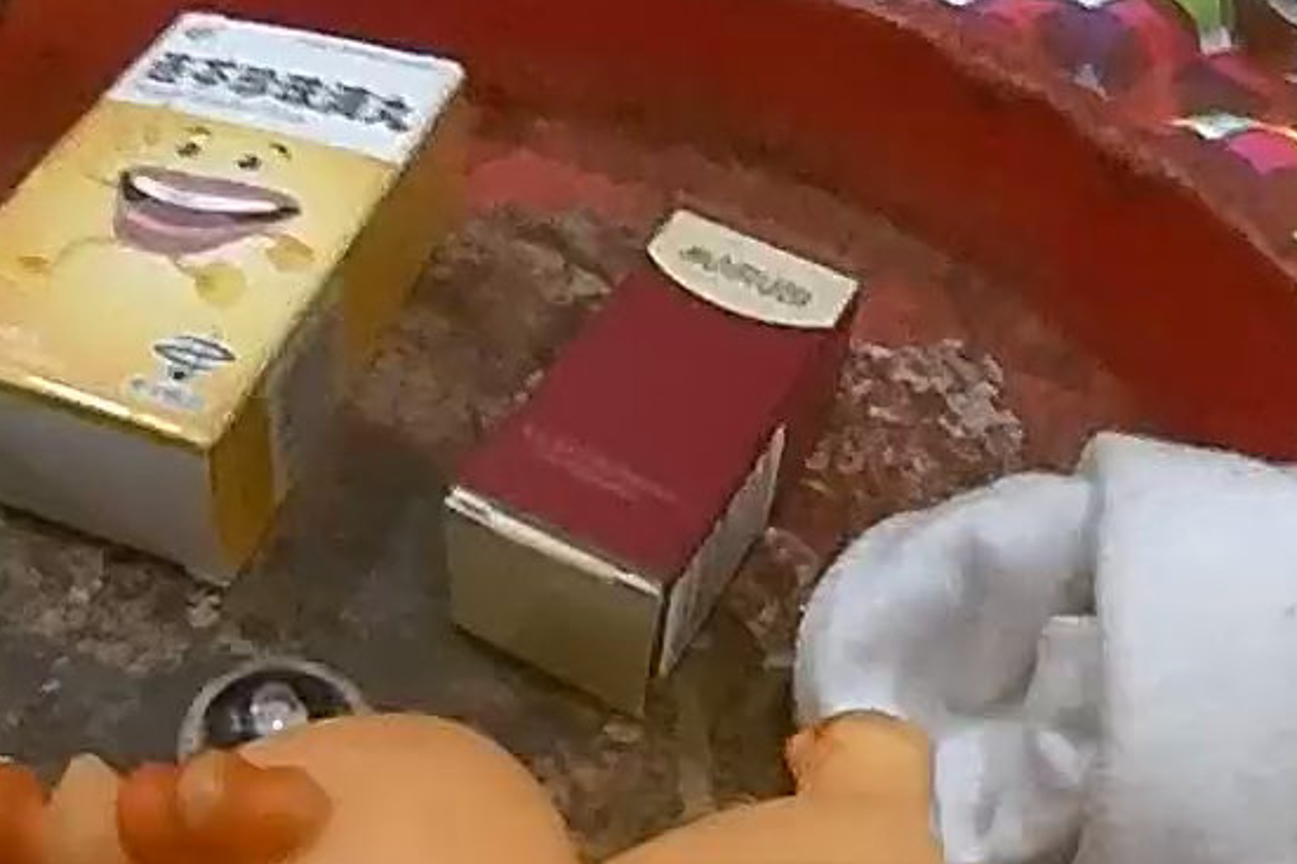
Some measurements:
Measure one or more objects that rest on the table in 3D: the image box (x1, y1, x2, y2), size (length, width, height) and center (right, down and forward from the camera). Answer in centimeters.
1. dark red box: [445, 210, 857, 713]; [6.1, 3.2, 2.8]; [0.2, 0.6, 18.7] cm

